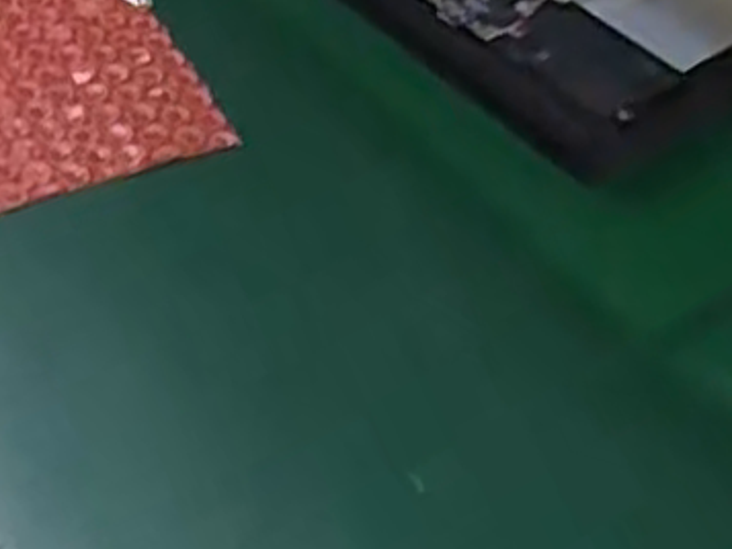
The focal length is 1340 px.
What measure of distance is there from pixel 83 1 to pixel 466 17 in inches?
5.50

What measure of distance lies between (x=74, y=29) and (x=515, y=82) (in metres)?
0.16

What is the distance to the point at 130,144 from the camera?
0.44m

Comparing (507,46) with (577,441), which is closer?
(577,441)

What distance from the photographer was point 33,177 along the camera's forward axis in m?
0.42

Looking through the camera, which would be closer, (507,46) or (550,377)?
(550,377)

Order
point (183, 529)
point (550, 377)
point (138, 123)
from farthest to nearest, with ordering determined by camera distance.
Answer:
point (138, 123)
point (550, 377)
point (183, 529)

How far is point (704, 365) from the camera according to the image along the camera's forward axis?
41.1 centimetres

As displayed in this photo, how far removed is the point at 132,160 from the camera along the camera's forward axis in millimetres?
431

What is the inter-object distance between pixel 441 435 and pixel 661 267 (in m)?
0.11

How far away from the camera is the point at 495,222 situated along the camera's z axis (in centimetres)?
43.1

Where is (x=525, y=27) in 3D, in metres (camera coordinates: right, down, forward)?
(0.056, -0.087, 0.475)

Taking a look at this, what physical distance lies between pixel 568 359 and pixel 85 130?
0.569ft

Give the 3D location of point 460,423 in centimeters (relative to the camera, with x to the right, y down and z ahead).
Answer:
(2.6, 4.1, 38.0)

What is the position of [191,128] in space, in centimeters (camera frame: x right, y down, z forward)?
(-5.8, -4.9, 44.4)

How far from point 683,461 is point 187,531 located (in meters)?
0.14

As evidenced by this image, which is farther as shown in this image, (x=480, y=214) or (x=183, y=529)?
(x=480, y=214)

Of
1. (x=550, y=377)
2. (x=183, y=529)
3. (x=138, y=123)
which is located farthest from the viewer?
(x=138, y=123)

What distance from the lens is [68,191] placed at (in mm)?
424

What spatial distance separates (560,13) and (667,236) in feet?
0.30

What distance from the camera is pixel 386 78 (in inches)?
18.27

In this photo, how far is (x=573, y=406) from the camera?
38.8cm

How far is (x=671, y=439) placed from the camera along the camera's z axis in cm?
38.7
